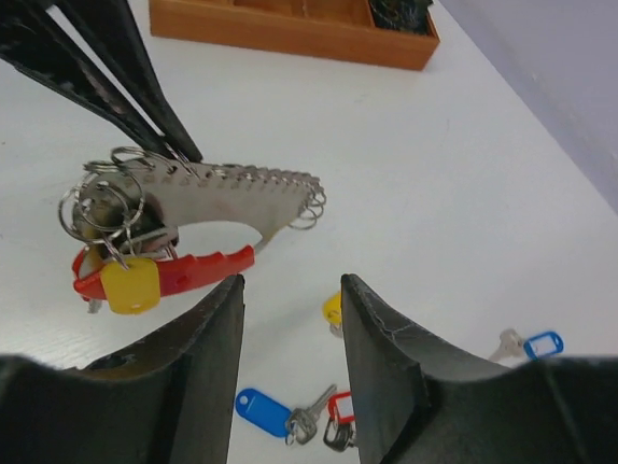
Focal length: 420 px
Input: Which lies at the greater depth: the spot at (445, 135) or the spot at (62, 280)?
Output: The spot at (445, 135).
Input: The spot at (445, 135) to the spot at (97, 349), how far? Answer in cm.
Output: About 43.7 centimetres.
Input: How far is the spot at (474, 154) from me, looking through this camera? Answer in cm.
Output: About 51.5 centimetres.
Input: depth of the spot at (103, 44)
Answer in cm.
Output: About 12.2 centimetres.
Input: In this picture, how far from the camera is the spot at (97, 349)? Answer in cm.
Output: About 30.5 centimetres.
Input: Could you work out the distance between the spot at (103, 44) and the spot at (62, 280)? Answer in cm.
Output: About 25.7 centimetres.
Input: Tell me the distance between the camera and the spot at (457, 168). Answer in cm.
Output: About 49.5 centimetres.
